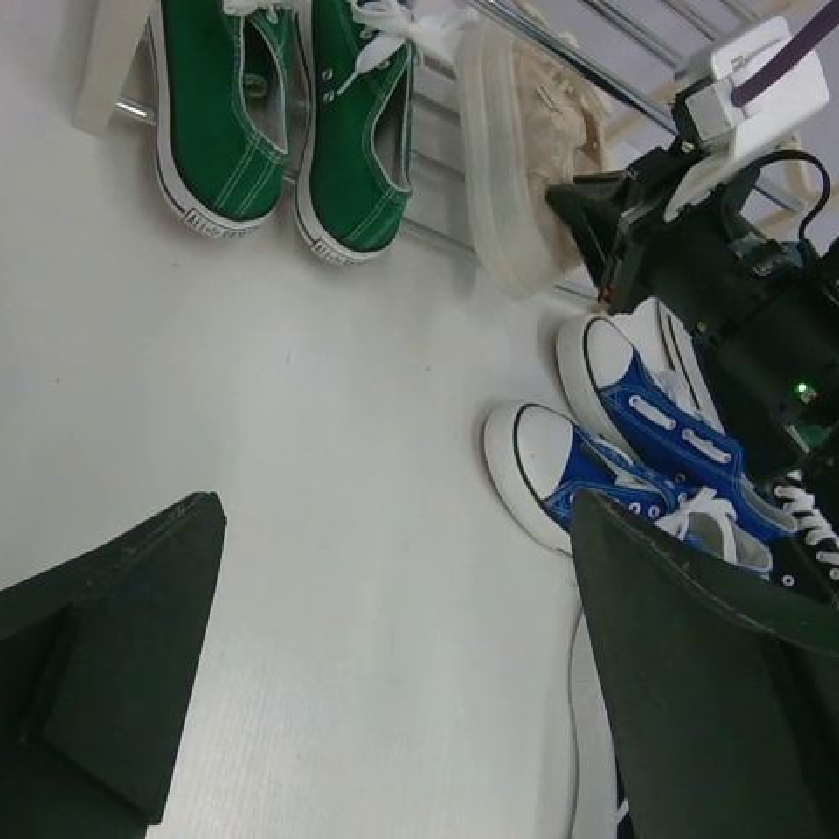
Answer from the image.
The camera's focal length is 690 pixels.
The axial distance from the jaws to the beige sneaker at (533, 135) is 365 mm.
The axial distance from the jaws to the blue sneaker at (628, 402) is 282 mm.
The axial distance from the jaws to the green sneaker at (219, 51) is 301 mm.
The off-center distance of the green sneaker at (219, 51) from the gripper centerline is 95 mm left.
The off-center distance of the blue sneaker at (628, 402) from the gripper centerline is 186 mm right.
The sideways correction needed to align the end effector with the beige sneaker at (533, 135) is 93 mm right.
